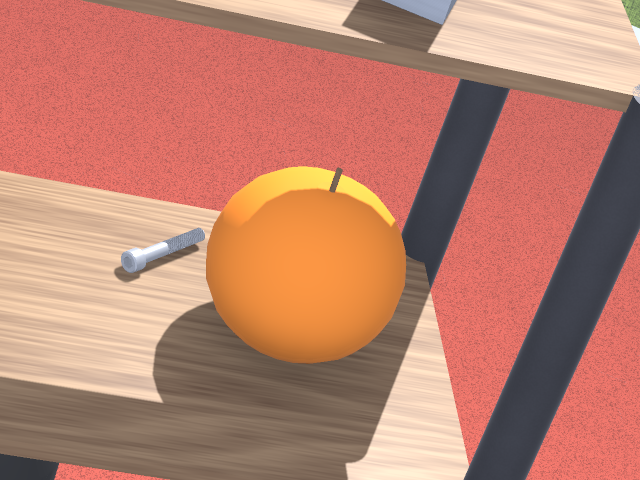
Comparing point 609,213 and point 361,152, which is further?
point 361,152

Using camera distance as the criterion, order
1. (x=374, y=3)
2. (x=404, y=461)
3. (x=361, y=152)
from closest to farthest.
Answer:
(x=374, y=3) → (x=404, y=461) → (x=361, y=152)

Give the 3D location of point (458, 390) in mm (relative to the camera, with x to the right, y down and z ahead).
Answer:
(199, 216, 3093)

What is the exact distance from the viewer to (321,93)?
12.034 ft

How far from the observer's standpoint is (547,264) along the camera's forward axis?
135.22 inches

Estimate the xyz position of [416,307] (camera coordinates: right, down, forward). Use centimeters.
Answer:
(4.1, 2.9, 92.0)

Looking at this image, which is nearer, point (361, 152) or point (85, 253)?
point (85, 253)

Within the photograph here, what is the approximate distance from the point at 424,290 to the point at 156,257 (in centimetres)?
12.2

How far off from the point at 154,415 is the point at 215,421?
0.024 metres

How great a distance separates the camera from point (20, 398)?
0.798m

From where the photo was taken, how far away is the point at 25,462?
1058 mm

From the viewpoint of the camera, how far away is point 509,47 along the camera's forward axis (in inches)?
28.21

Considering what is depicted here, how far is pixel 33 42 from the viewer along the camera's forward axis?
3532mm

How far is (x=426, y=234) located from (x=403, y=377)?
88 mm

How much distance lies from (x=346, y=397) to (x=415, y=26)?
0.198 meters

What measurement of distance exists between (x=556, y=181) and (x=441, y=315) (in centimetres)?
52.1

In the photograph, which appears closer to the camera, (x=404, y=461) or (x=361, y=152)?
(x=404, y=461)

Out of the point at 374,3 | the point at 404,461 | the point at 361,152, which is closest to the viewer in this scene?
the point at 374,3

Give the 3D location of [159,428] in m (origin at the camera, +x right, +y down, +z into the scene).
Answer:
(-0.060, 0.071, 0.807)

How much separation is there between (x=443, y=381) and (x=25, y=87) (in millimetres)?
2602

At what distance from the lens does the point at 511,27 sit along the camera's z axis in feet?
2.391

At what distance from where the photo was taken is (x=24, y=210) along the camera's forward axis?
0.895 m

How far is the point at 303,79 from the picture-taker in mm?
3689
